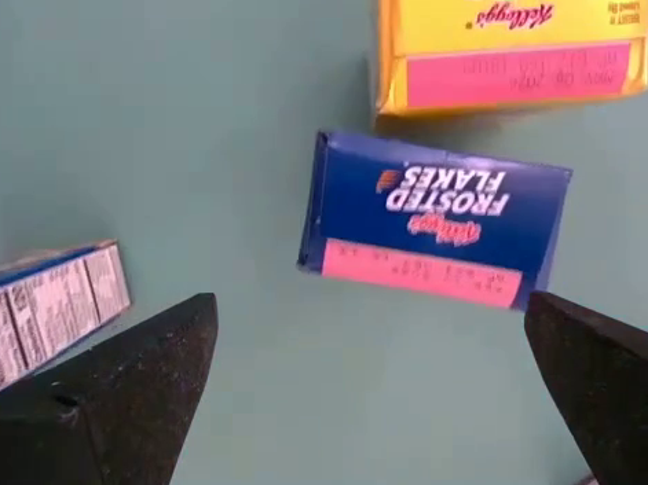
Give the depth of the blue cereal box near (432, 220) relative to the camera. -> ~4.8 inches
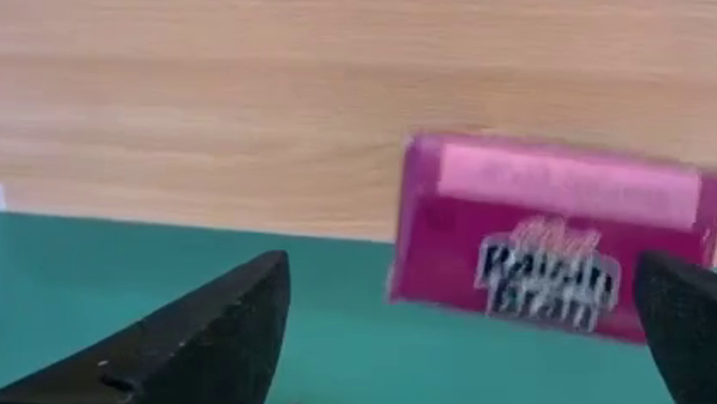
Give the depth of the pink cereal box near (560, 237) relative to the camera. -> ~4.8 inches
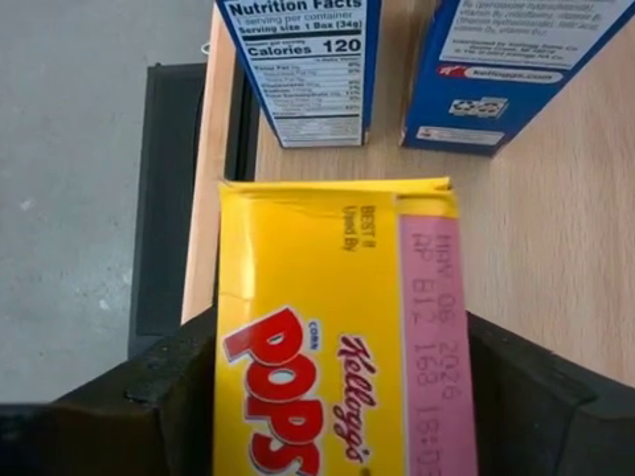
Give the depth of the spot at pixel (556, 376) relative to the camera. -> ~2.7 inches
